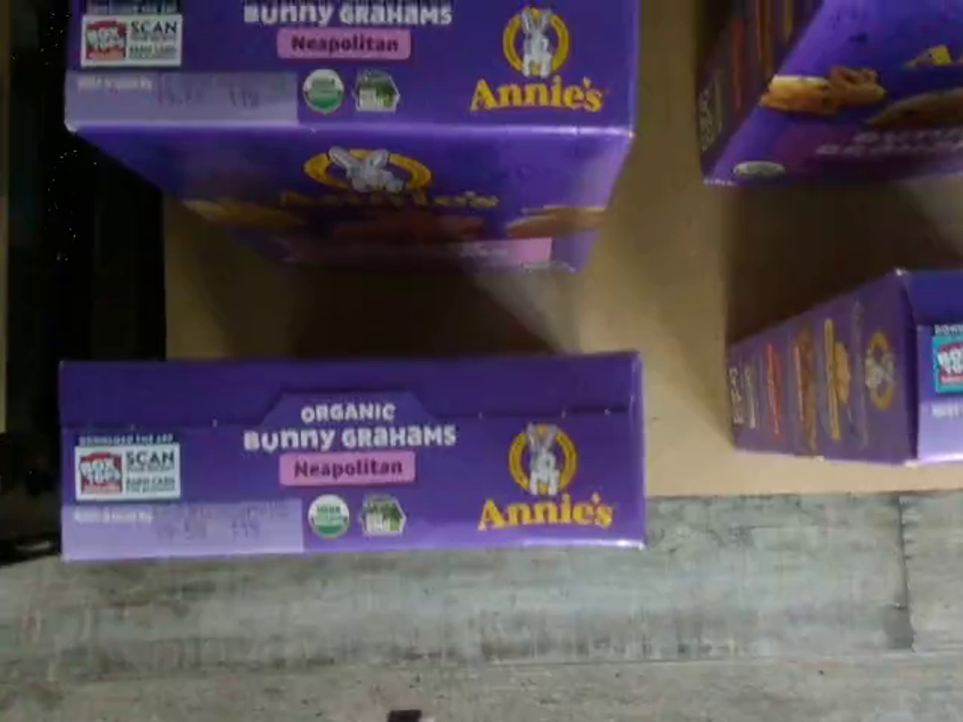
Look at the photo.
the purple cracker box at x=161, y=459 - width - 44 mm
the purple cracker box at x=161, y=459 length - 134 mm
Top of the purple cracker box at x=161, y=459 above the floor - 277 mm
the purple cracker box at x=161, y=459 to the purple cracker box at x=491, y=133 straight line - 109 mm
